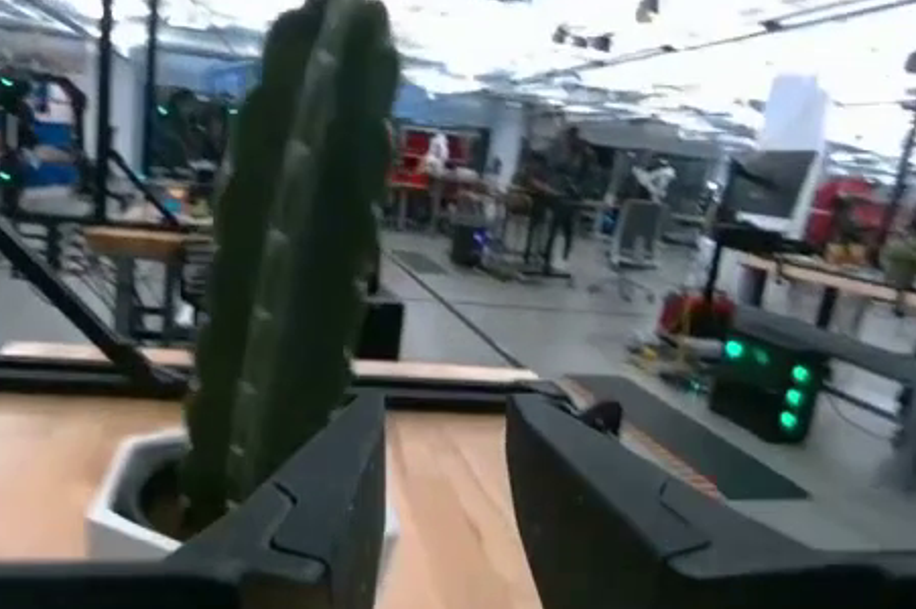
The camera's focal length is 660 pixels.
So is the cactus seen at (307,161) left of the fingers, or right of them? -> Left, I think.
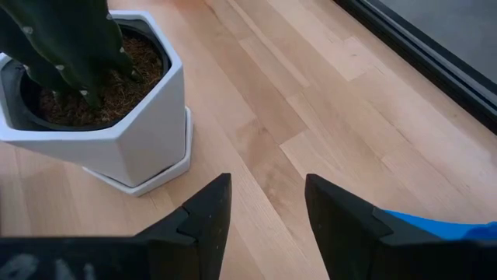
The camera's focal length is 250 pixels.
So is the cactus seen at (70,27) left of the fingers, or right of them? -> Left, I think.
